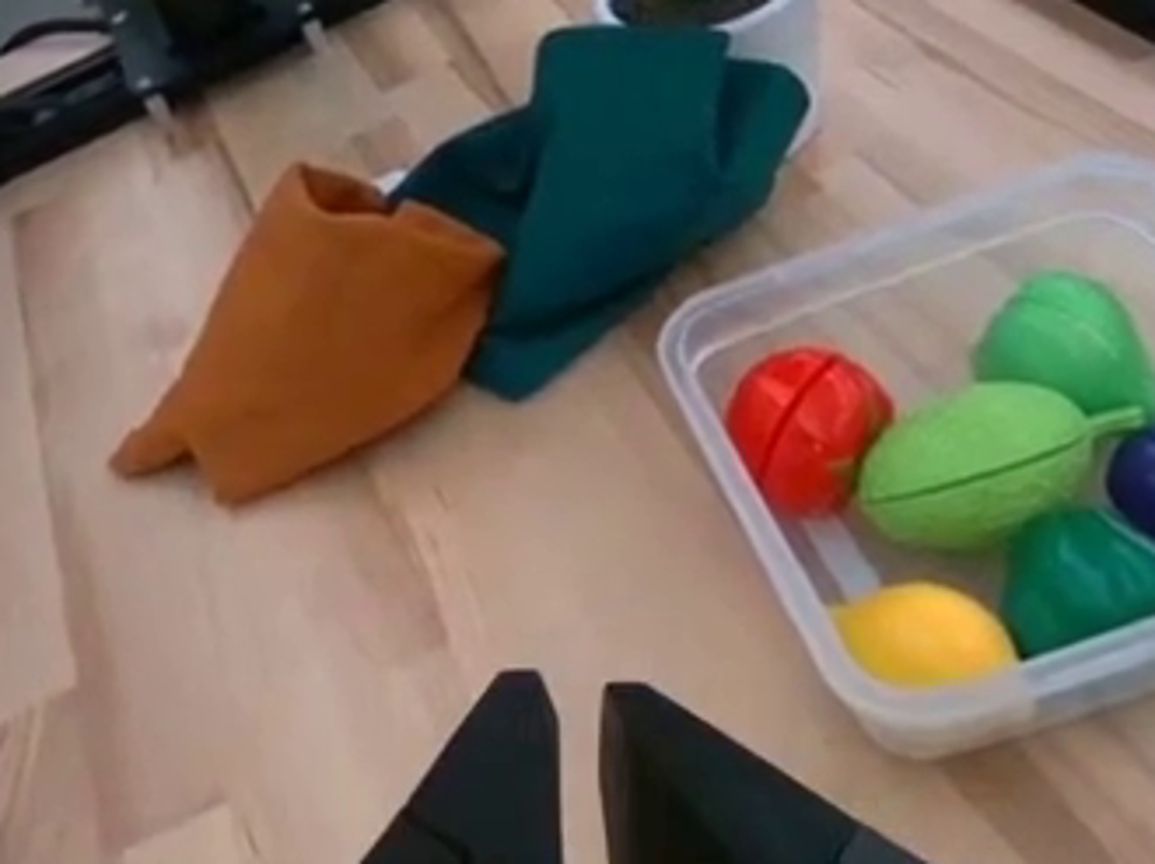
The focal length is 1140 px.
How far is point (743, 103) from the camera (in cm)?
43.9
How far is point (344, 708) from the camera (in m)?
0.407
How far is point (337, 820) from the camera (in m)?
0.380
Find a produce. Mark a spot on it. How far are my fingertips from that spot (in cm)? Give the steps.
Where the fingertips would meet: pixel (566, 733), depth ≈ 10.9 cm
Produce: pixel (985, 452), depth ≈ 33.9 cm
Ahead = object depth − fingertip depth = 33.9 − 10.9 = 23.0 cm
Right of the fingertips ≈ 14.8 cm
Down from the fingertips ≈ -4.4 cm
Distance = √(ahead² + right² + down²) = √(23.0² + 14.8² + (-4.4)²) = 27.7 cm
